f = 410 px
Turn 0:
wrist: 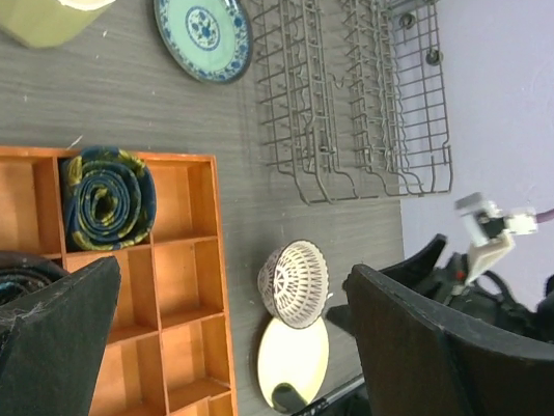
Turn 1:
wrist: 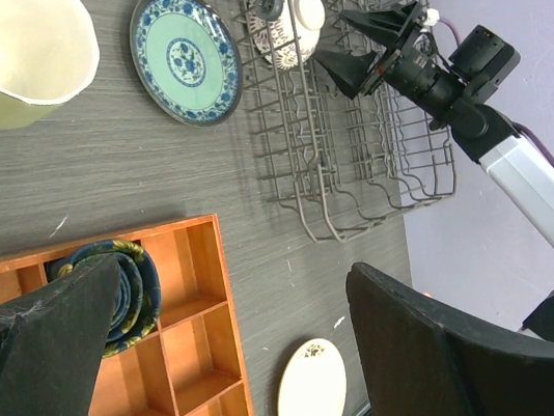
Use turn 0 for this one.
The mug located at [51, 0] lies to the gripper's left.
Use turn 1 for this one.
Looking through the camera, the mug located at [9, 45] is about 28.9 centimeters away.
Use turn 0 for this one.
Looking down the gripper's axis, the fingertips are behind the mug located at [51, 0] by 21.2 centimeters.
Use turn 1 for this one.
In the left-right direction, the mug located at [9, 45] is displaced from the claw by 16.3 centimeters left.
